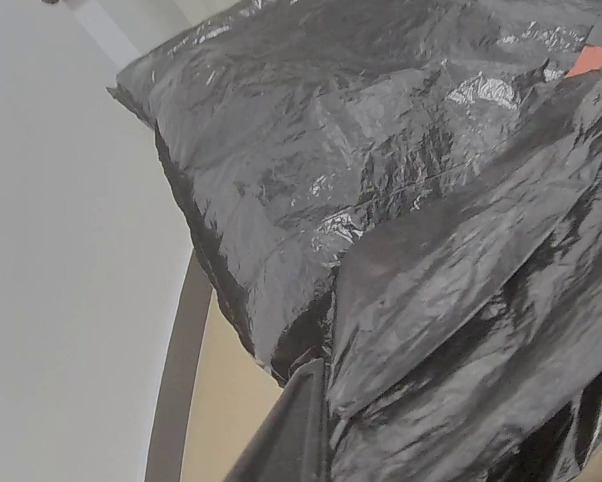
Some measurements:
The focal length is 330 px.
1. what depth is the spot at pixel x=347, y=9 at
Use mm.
210
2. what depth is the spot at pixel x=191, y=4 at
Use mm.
456
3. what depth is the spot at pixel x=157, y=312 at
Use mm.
666
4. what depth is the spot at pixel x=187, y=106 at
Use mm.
190
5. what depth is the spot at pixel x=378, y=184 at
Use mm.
128
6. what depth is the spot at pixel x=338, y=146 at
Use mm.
138
